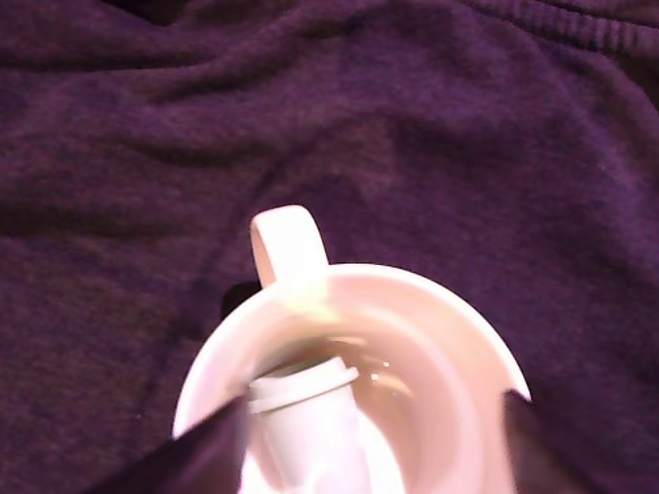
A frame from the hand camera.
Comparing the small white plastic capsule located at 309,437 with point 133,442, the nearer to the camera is the small white plastic capsule located at 309,437.
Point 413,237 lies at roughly 22.4 cm from the camera.
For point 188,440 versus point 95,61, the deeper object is point 95,61.
